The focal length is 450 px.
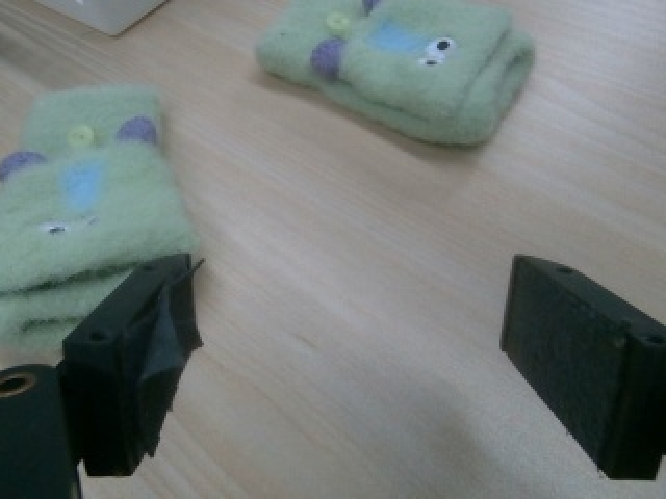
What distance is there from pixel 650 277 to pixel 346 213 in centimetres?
10.3

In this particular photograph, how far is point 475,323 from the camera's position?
0.484 feet

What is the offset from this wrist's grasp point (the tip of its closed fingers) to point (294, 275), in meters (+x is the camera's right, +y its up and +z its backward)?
(-0.016, -0.001, -0.046)

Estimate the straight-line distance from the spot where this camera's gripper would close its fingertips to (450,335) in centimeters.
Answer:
5.2

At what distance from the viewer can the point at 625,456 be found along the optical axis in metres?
0.070

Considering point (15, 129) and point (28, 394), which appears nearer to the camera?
point (28, 394)

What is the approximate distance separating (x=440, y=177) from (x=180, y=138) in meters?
0.111

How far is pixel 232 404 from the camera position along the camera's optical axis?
5.43 inches

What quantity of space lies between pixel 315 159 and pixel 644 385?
0.140 metres

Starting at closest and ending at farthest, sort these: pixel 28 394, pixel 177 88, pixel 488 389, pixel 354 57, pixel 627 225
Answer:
pixel 28 394 → pixel 488 389 → pixel 627 225 → pixel 354 57 → pixel 177 88

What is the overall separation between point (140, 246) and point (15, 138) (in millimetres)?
117

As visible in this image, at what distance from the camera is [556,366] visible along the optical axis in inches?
3.27

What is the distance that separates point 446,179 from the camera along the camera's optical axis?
6.93 inches

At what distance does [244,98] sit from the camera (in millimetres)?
204

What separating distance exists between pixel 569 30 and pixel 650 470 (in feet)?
0.679

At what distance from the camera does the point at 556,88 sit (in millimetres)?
197

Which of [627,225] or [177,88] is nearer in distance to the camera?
[627,225]

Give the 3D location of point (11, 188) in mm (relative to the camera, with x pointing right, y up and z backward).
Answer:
(-112, 21, -150)

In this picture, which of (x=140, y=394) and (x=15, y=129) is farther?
(x=15, y=129)

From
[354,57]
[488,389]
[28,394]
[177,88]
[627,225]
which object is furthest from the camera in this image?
[177,88]

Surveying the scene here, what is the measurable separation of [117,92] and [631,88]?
8.46 inches

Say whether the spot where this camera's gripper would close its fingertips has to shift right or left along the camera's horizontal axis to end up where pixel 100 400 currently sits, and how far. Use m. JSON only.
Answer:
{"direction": "left", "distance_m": 0.036}

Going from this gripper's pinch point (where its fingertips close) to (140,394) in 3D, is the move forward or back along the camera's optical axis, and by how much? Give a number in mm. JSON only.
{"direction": "back", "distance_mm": 44}

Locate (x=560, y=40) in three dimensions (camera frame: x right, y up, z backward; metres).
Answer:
(0.104, 0.096, -0.212)

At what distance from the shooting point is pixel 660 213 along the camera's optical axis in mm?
165

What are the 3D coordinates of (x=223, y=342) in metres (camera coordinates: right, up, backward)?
(-0.036, -0.031, -0.148)

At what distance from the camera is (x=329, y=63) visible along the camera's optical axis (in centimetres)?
18.6
